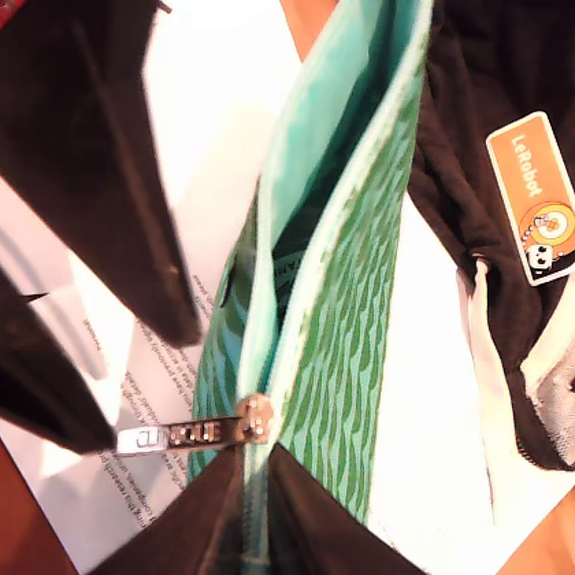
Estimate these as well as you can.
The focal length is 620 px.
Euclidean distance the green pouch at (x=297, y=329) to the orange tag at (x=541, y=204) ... 286 mm
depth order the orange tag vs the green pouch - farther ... The orange tag
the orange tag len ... 99 mm
